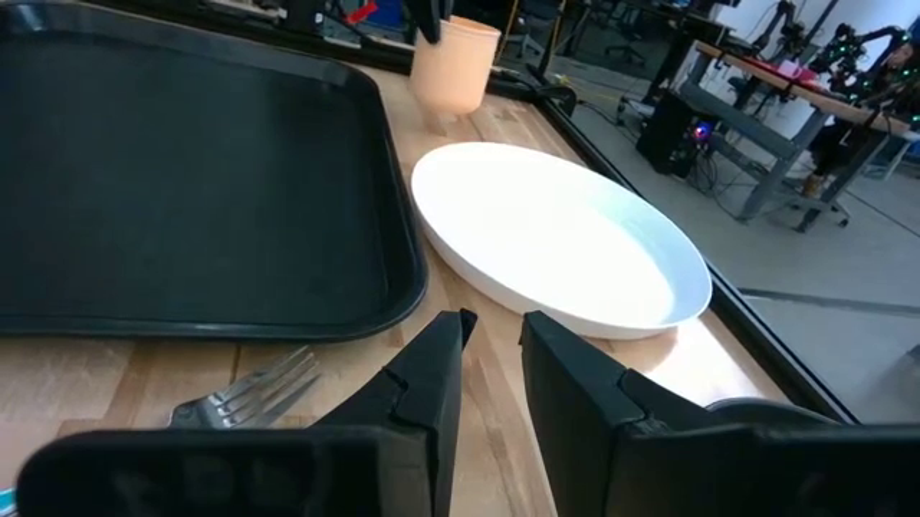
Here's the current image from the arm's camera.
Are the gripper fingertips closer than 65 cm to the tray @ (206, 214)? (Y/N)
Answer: Y.
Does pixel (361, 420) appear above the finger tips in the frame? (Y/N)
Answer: N.
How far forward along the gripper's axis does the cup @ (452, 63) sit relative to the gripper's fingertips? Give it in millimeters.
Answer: 432 mm.
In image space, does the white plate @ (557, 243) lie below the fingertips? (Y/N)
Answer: N.
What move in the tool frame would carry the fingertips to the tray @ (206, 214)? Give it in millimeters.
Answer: 185 mm left / 28 mm down / 216 mm forward.
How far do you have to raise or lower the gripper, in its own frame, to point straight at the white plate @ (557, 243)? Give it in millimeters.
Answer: 79 mm down.
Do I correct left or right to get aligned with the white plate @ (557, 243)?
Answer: Right.
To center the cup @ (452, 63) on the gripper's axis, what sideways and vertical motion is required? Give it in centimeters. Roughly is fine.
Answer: 2 cm left / 8 cm up.
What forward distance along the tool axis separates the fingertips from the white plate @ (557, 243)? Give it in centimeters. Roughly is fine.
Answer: 30 cm.
